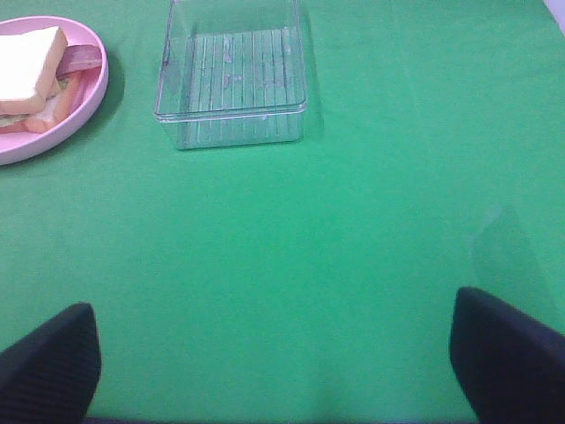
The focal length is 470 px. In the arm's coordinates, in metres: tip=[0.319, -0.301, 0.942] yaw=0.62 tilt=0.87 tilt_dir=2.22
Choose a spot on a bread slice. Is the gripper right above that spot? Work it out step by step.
Bread slice: pixel (11, 69)
Going straight down, the gripper lands at: (269, 412)
Error right in the picture ≈ -0.243 m
Error up in the picture ≈ 0.303 m
Picture right, in the arm's axes = (cos(yaw), sin(yaw)) = (cos(0.62), sin(0.62)) = (0.814, 0.581)
Picture up, in the arm's axes = (-sin(yaw), cos(yaw)) = (-0.581, 0.814)
Move = error right × picture right + error up × picture up = -0.243 × (0.814, 0.581) + 0.303 × (-0.581, 0.814) = (-0.374, 0.105) m
Goal = tip + move = (0.319, -0.301) + (-0.374, 0.105) = (-0.055, -0.196) m
Length of the move = √((-0.374)² + 0.105²) = 0.388 m
Lined up (within 0.02 m)? 0.388 ≥ 0.02, so no
